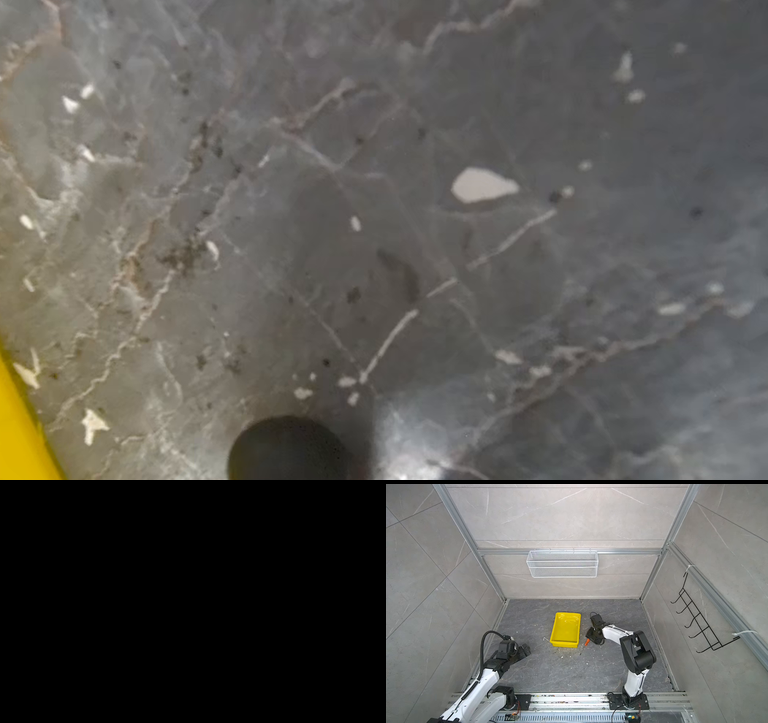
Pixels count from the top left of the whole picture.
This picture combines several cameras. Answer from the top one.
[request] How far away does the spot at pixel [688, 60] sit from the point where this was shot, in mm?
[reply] 73 mm.
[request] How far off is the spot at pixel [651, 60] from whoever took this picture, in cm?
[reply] 7.4 cm.
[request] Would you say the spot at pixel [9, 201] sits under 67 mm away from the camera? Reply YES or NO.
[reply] NO.
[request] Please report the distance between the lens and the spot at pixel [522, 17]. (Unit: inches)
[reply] 3.0 in.
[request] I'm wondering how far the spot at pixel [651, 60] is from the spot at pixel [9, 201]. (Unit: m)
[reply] 0.131 m.
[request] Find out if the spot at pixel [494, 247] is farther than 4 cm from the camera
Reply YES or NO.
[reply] YES.
